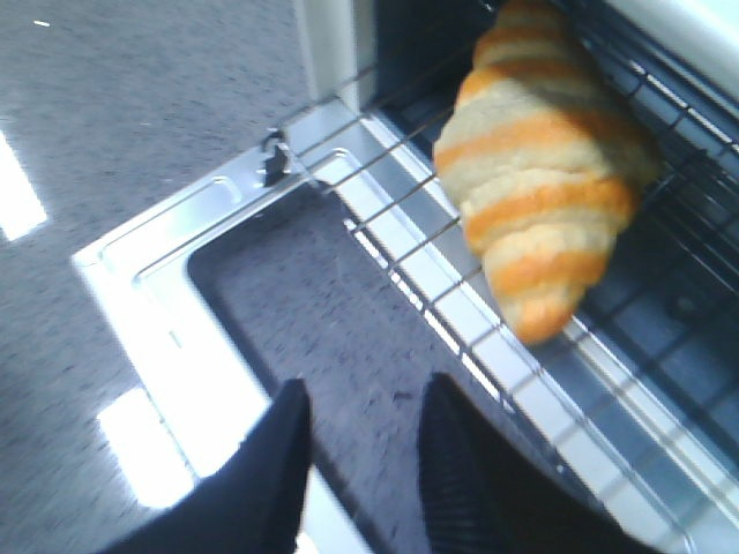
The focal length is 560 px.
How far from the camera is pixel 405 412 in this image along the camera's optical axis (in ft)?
0.934

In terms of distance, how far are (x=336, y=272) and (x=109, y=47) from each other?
0.234 m

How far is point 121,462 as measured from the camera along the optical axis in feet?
0.892

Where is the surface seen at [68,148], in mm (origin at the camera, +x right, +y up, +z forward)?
(-189, 72, 354)

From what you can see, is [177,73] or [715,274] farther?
[177,73]

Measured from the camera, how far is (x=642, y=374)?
10.18 inches

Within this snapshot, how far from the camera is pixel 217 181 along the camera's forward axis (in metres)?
0.300

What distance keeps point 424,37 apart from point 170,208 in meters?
0.162

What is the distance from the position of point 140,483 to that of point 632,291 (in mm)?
257

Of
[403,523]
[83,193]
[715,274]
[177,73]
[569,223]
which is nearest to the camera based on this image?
[569,223]

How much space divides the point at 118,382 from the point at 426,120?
0.215 m

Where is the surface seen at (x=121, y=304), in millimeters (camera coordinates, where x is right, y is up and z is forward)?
(-121, -19, 272)

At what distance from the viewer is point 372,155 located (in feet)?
0.998

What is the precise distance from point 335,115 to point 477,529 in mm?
271

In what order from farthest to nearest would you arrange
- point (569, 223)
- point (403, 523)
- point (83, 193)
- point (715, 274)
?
point (83, 193) > point (715, 274) > point (403, 523) > point (569, 223)

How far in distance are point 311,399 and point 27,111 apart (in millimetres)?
362

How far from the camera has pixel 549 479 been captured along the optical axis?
0.253ft

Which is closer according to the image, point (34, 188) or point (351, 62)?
point (351, 62)

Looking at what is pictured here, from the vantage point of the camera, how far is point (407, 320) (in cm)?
30.6

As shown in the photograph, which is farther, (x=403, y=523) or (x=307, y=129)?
(x=307, y=129)

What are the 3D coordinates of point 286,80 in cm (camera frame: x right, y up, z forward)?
(-5.8, 12.3, 37.9)

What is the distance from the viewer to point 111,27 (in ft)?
1.311

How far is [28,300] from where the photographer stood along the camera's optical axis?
31.0 cm
